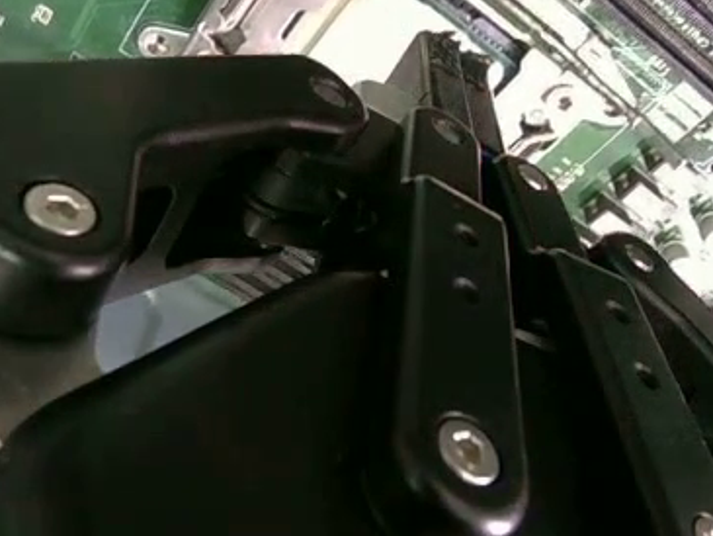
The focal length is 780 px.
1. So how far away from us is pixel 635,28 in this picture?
0.167 meters.
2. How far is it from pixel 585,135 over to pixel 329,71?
0.091 meters.
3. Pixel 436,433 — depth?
0.069 meters.
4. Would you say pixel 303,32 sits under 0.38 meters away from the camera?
Yes.
